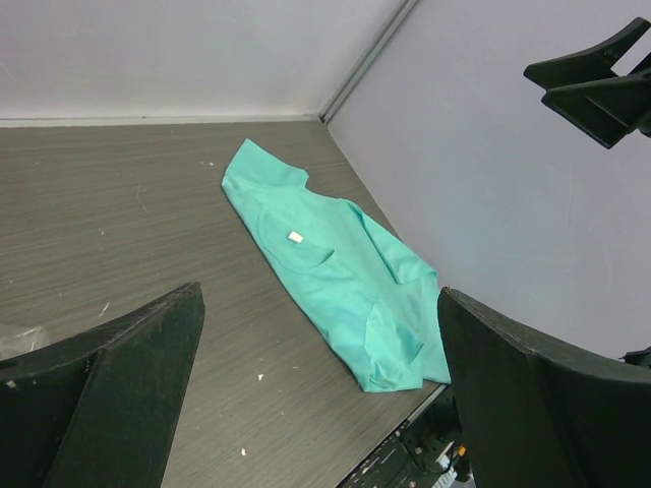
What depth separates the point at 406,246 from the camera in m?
1.05

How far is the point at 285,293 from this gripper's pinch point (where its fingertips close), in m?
0.58

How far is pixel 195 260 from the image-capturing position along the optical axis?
656 millimetres

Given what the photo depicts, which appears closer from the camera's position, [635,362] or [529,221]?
[635,362]

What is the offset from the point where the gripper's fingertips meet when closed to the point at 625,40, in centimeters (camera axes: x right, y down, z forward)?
(31.4, -23.1, 26.2)

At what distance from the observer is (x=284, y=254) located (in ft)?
2.49

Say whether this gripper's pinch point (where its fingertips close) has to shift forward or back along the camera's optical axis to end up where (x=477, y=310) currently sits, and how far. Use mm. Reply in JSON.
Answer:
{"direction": "back", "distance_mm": 36}

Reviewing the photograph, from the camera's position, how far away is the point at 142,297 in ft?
1.89

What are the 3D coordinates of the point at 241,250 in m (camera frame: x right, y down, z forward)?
(-0.151, 0.009, 0.716)

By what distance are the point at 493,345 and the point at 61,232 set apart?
0.63m

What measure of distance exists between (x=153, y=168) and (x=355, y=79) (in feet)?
1.91

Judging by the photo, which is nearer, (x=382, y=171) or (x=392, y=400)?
(x=392, y=400)

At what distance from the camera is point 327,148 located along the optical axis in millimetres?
1036

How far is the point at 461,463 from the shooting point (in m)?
0.73

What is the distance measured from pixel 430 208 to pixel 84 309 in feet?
2.50

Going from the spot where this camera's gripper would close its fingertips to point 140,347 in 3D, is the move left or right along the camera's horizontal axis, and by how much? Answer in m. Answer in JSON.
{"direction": "left", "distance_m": 0.043}

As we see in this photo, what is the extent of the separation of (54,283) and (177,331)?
51.1cm

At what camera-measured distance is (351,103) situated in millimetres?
1075

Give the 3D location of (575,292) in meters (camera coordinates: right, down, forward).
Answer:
(0.511, 0.096, 0.811)

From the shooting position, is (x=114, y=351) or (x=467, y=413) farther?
(x=467, y=413)

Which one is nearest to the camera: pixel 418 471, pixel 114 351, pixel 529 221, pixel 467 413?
pixel 114 351

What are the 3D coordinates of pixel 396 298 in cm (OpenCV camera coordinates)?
(15.2, 11.4, 86.4)

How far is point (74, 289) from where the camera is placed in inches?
20.98

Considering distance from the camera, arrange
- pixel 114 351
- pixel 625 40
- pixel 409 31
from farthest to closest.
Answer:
pixel 409 31 → pixel 625 40 → pixel 114 351

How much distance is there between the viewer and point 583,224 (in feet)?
2.53

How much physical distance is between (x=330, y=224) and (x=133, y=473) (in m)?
0.79

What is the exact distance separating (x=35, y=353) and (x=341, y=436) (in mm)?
624
